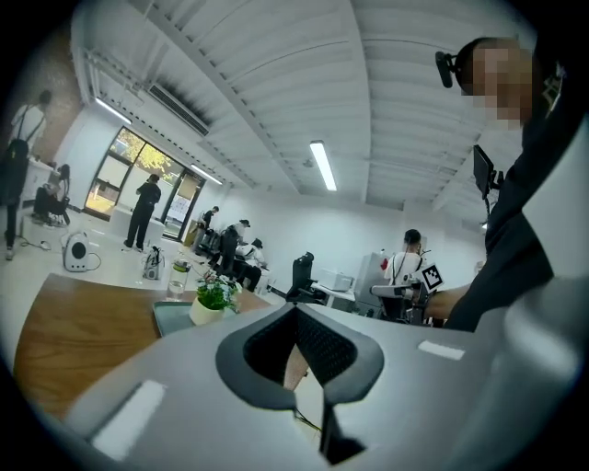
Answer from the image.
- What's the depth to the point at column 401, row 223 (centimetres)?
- about 254.4 cm
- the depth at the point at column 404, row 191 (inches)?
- about 91.4 in
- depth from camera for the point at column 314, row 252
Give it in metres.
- about 3.230 m
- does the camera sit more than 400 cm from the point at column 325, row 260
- no
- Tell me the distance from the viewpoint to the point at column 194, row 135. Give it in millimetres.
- about 2067 mm
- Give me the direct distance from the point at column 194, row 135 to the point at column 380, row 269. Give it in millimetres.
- about 4269 mm
